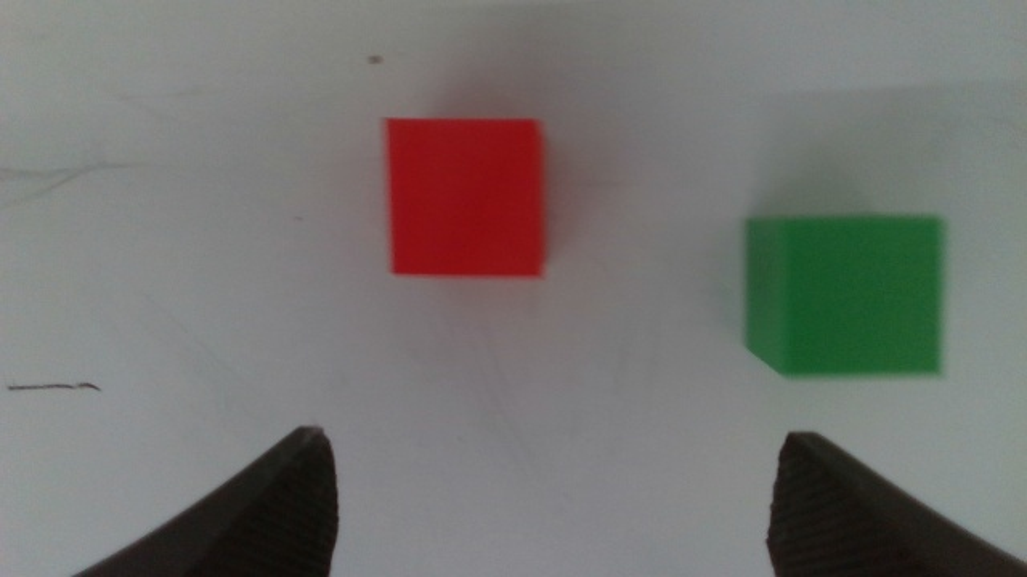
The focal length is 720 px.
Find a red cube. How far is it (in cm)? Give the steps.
Position in the image: (466, 196)
Endpoints: (465, 119), (465, 276)
Apparent size = 276 - 119 = 157 px
Real size: about 4.9 cm
Distance from the camera = focal length * real size / apparent size = 720 * 4.9 / 157 = 22.5 cm
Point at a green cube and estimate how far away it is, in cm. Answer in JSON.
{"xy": [844, 292], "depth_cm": 22.7}
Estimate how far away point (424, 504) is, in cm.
29.4
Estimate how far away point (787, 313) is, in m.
0.231
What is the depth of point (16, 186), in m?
0.286
